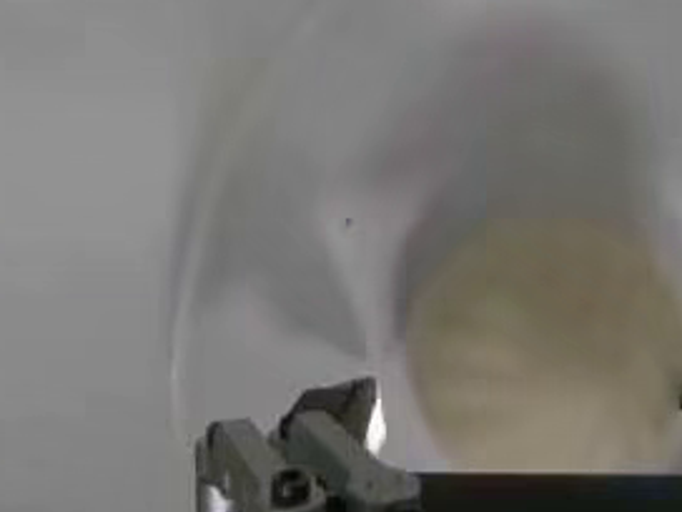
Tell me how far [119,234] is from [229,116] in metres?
0.046

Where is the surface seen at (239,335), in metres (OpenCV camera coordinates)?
(-0.027, 0.022, 0.242)

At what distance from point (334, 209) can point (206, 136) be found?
0.044 m

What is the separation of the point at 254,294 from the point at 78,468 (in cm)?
7.3

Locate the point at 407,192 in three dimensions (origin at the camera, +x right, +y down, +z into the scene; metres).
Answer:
(0.020, -0.019, 0.242)

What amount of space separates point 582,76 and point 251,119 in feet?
0.320

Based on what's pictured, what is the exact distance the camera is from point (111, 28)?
0.823ft

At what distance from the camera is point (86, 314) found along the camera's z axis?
0.839 ft

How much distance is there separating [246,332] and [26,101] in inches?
3.63

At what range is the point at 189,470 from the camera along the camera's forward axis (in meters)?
0.256

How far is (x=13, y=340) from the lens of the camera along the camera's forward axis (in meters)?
0.257

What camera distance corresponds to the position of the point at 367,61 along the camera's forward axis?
0.233 meters

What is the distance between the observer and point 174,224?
0.253 m

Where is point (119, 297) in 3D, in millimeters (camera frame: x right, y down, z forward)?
(-62, 11, 255)

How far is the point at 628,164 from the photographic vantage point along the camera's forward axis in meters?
0.240

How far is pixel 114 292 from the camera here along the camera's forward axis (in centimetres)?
25.5

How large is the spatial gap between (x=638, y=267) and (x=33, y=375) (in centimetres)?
18.0

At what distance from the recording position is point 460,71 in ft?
0.777
